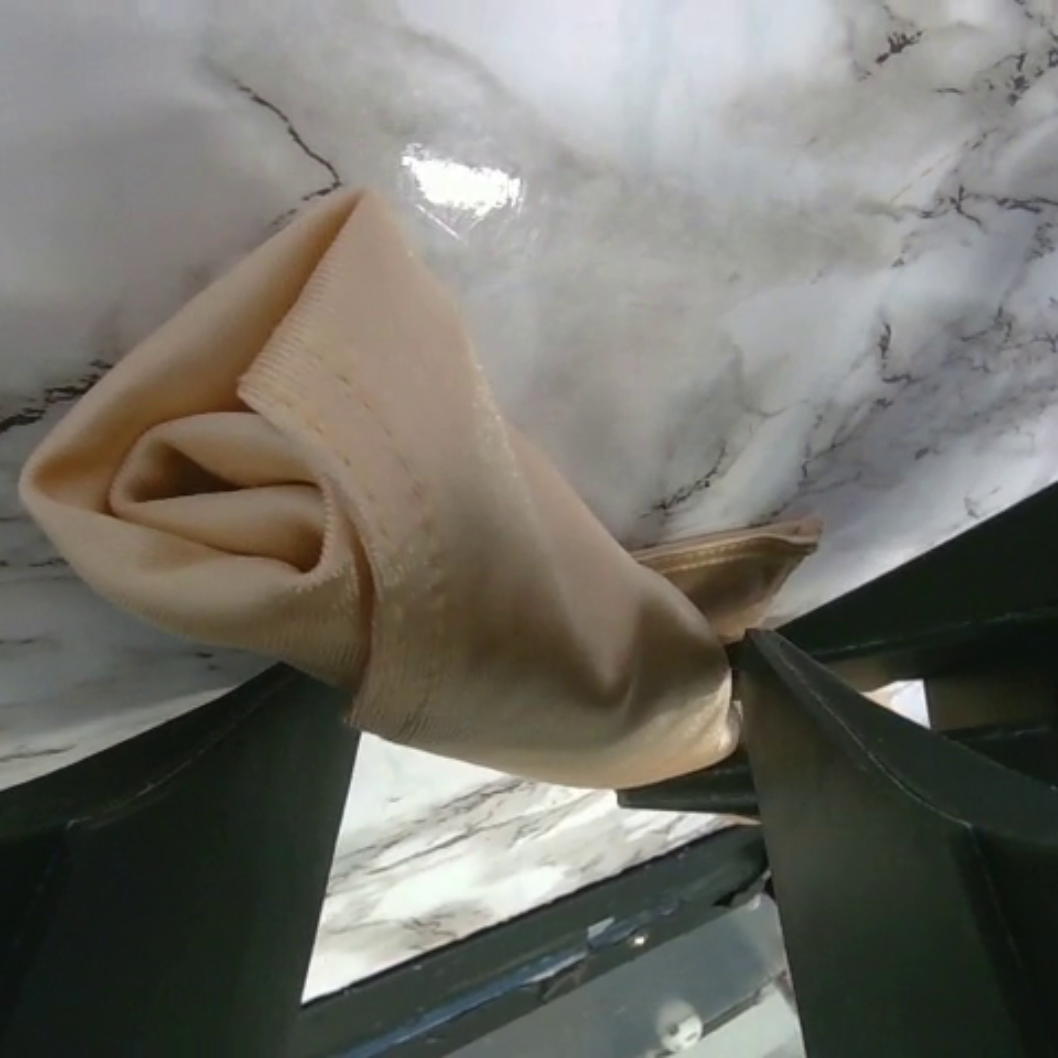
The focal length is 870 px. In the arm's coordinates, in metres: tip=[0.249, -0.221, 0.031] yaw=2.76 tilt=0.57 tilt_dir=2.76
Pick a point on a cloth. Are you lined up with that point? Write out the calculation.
Cloth: pixel (296, 483)
Going straight down, the gripper lands at: (497, 573)
Error right in the picture ≈ -0.031 m
Error up in the picture ≈ 0.064 m
Picture right, in the arm's axes = (cos(yaw), sin(yaw)) = (cos(2.76), sin(2.76)) = (-0.928, 0.372)
Picture up, in the arm's axes = (-sin(yaw), cos(yaw)) = (-0.372, -0.928)
Move = error right × picture right + error up × picture up = -0.031 × (-0.928, 0.372) + 0.064 × (-0.372, -0.928) = (0.005, -0.071) m
New position = tip + move = (0.249, -0.221) + (0.005, -0.071) = (0.254, -0.292) m
Length of the move = √(0.005² + (-0.071)²) = 0.071 m
Lined up (within 0.02 m)? 0.071 ≥ 0.02, so no
